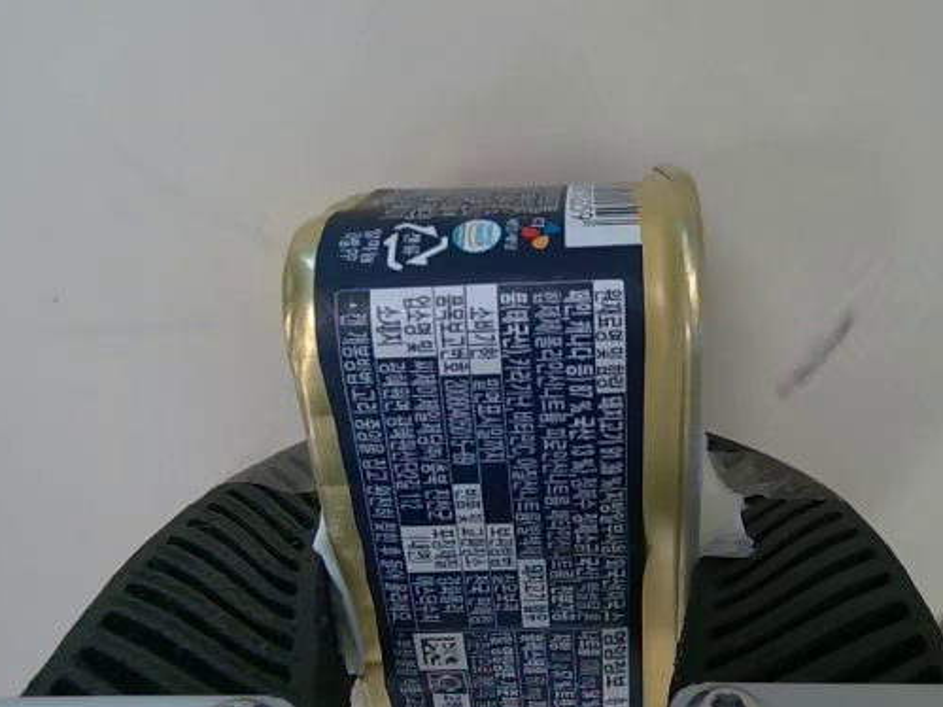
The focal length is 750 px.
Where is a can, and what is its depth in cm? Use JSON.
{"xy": [467, 399], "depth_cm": 8.3}
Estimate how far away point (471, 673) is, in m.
0.100
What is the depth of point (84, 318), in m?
0.143
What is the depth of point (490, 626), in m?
0.097
